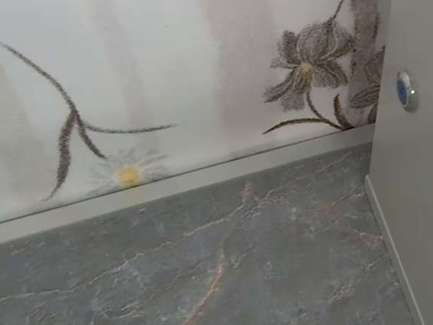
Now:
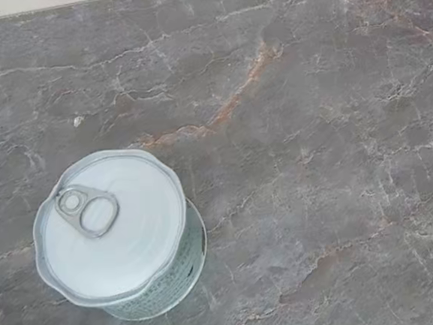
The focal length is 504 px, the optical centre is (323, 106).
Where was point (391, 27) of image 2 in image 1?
[332, 231]
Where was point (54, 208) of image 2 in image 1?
out of view
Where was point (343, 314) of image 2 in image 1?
out of view
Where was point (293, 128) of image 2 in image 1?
out of view
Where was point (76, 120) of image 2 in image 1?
out of view
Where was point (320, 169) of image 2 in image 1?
out of view
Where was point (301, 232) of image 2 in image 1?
out of view
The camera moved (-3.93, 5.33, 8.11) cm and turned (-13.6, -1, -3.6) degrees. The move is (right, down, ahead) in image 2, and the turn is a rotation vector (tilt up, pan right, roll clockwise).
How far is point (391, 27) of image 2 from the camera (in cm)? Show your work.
Same point in image 1: (332, 231)
Lens distortion: small, but non-square pixels can throw off triangulation
Depth by eye ≈ 38.7 cm
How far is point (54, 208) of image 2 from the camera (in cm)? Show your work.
Same point in image 1: out of view, so can't triangulate
Depth by eye ≈ 25.8 cm
